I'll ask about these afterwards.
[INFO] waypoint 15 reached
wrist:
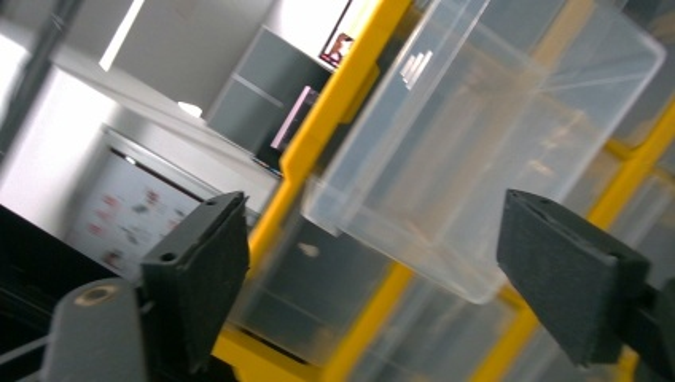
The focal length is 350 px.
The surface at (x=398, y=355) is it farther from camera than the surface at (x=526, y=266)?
Yes
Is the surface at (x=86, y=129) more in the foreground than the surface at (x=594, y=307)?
No
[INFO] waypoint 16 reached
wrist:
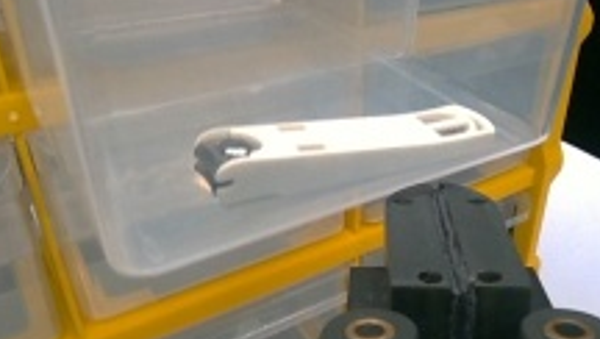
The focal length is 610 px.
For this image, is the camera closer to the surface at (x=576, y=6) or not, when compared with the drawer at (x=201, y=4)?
No
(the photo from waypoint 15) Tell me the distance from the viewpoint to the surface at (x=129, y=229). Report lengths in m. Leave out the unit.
1.43
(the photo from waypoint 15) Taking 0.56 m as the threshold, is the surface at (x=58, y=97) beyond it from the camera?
Yes
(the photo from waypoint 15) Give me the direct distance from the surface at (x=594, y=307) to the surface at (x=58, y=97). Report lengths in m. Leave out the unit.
1.78
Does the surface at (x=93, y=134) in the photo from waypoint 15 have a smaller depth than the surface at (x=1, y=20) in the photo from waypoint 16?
No
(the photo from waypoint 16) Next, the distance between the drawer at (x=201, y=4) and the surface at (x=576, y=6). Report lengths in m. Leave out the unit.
0.19
